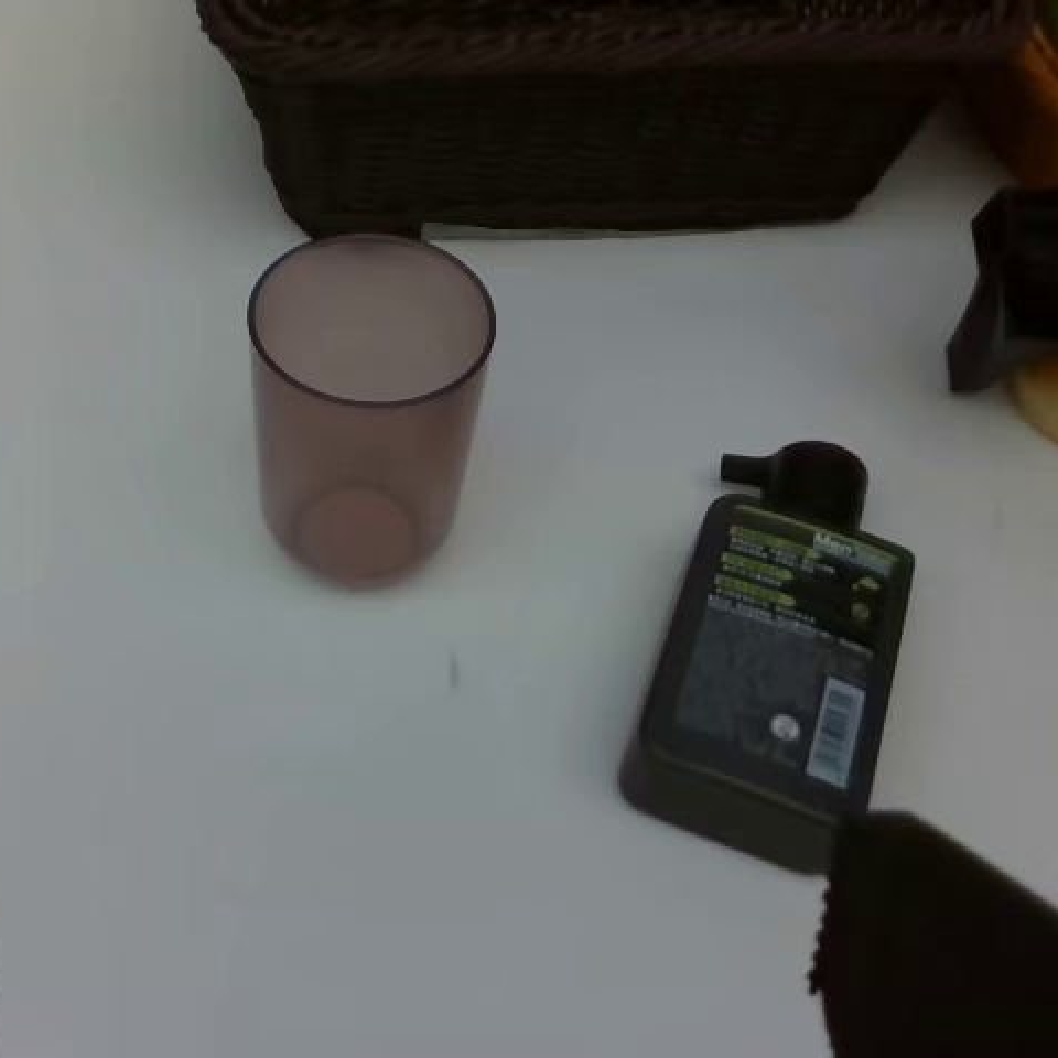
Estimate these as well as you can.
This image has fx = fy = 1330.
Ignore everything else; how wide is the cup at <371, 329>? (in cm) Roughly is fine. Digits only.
6
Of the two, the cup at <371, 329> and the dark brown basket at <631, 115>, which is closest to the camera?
cup
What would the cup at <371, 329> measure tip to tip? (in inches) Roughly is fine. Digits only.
4
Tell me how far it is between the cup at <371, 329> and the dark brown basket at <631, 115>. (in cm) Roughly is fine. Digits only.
14
